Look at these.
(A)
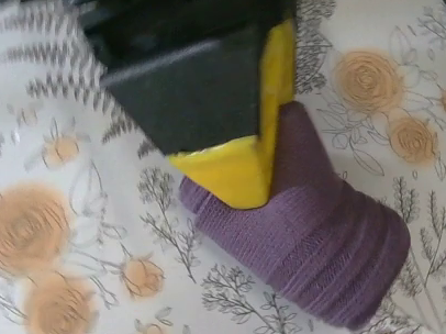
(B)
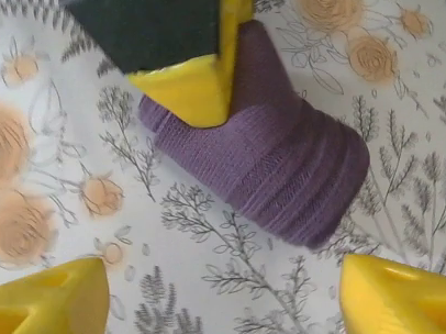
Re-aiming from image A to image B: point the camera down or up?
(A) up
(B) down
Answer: (B) down
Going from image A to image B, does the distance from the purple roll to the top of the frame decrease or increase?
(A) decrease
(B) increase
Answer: (A) decrease
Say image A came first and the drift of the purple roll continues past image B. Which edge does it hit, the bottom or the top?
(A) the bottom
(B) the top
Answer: (B) the top
